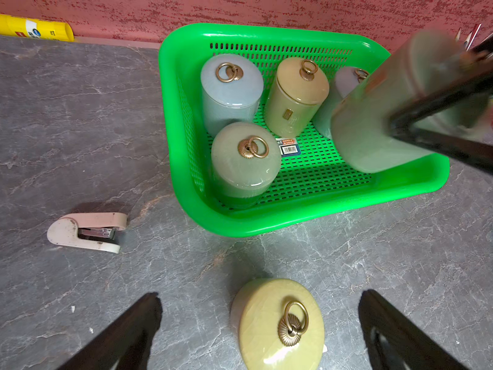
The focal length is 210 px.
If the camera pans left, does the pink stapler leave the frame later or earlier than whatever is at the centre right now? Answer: later
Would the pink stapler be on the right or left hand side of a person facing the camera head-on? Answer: right
